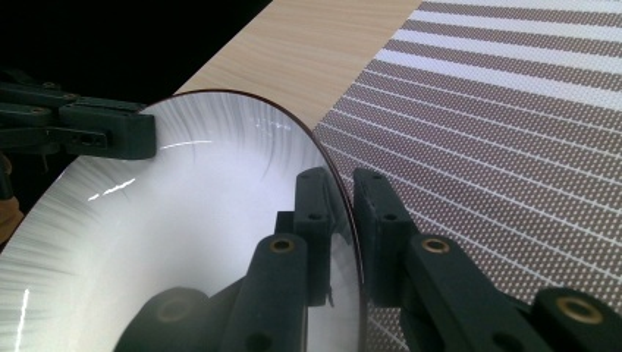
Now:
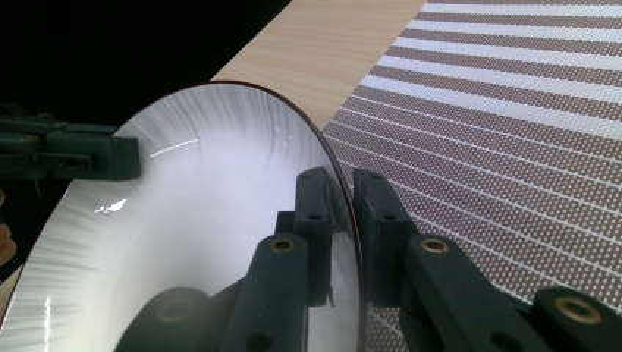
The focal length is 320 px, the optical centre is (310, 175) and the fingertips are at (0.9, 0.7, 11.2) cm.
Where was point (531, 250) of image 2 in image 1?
[528, 247]
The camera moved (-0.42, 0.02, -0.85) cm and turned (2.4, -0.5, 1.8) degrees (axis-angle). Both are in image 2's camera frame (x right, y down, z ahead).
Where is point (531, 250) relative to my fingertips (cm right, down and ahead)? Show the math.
In image 1: (528, 247)
Lens distortion: small
With the camera's turn undone = (528, 247) rotated by (-2.4, 0.5, -1.8) degrees = (537, 255)
Parallax in x = 537 − 531 = 6 px, too small to triangulate
Estimated depth ≈ 13.3 cm
Right of the camera = (x − centre x) × depth ÷ focal length = (531 − 310) × 13.3 ÷ 320 = 9.2 cm
Down from the camera = (y − centre y) × depth ÷ focal length = (250 − 175) × 13.3 ÷ 320 = 3.1 cm
From the fingertips = (right, down, depth) − fingertips = (9.2, 3.1, 13.3) − (0.9, 0.7, 11.2) = (8.3, 2.4, 2.1) cm
Would the fingertips close on that exact spot? no
